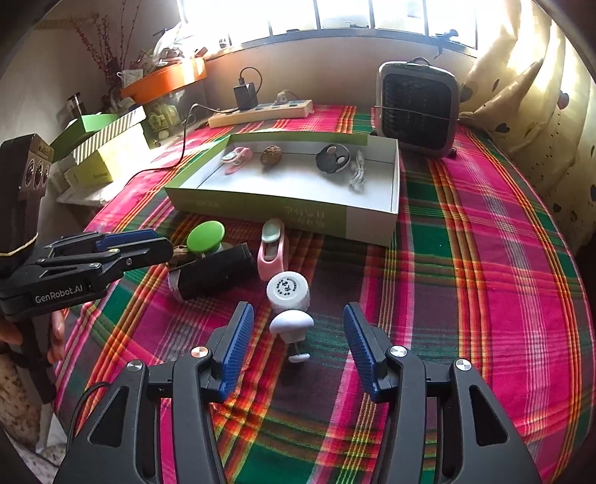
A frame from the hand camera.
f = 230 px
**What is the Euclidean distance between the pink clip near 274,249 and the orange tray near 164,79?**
About 0.610 m

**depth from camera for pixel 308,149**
About 0.289 m

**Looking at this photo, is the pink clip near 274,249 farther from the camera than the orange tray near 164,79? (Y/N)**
N

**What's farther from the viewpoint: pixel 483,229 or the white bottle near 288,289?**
Pixel 483,229

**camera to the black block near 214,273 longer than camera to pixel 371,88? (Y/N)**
N

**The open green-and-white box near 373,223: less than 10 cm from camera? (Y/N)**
N

